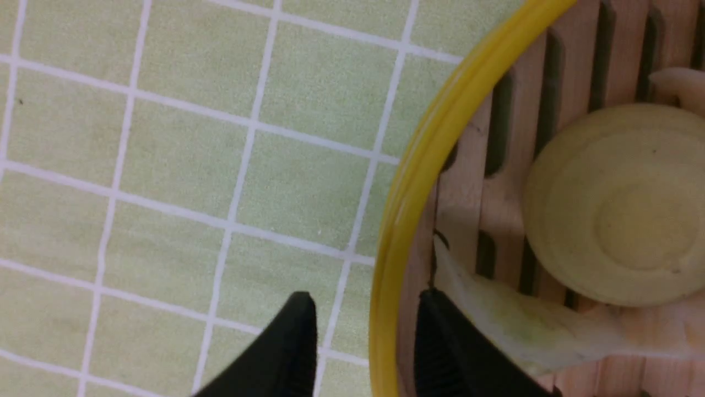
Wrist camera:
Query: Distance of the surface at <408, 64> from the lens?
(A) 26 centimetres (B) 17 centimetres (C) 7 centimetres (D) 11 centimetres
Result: (B) 17 centimetres
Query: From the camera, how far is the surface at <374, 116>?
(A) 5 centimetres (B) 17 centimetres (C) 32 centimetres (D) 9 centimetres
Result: (B) 17 centimetres
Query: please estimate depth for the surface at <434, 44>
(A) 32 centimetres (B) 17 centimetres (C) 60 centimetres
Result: (B) 17 centimetres
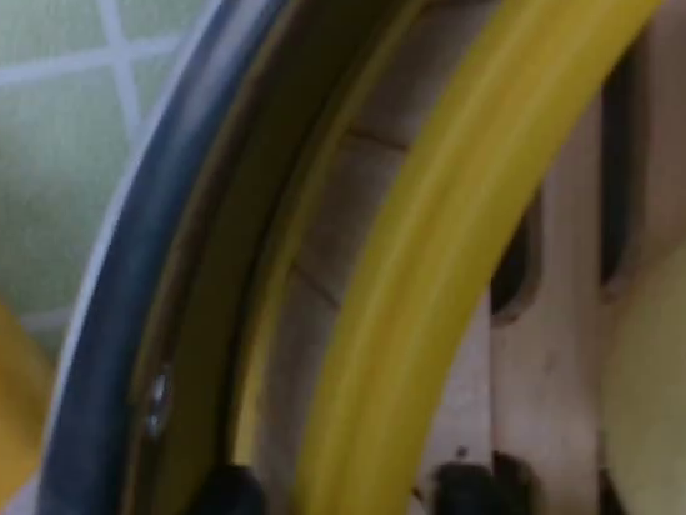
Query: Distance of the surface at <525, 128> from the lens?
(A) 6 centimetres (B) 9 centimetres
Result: (B) 9 centimetres
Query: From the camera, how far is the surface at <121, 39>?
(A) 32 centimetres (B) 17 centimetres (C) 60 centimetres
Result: (B) 17 centimetres
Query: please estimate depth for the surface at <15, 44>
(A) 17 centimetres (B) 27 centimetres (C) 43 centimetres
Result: (A) 17 centimetres
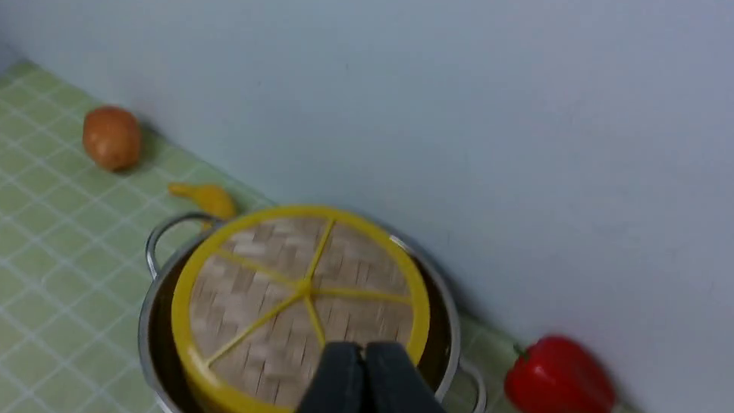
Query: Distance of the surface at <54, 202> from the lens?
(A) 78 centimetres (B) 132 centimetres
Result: (A) 78 centimetres
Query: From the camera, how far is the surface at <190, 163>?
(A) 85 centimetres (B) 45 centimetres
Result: (A) 85 centimetres
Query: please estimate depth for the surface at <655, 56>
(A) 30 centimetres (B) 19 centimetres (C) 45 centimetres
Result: (C) 45 centimetres
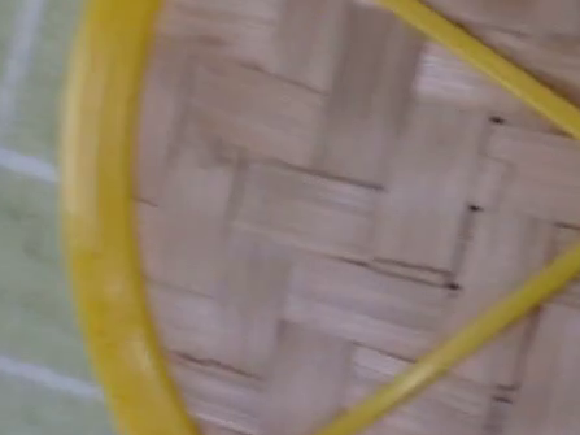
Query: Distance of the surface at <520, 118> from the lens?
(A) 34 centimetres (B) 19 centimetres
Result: (B) 19 centimetres
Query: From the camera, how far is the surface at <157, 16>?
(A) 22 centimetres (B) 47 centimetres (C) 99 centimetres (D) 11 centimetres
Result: (A) 22 centimetres
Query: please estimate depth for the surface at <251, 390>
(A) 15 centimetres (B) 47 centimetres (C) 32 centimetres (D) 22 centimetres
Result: (D) 22 centimetres
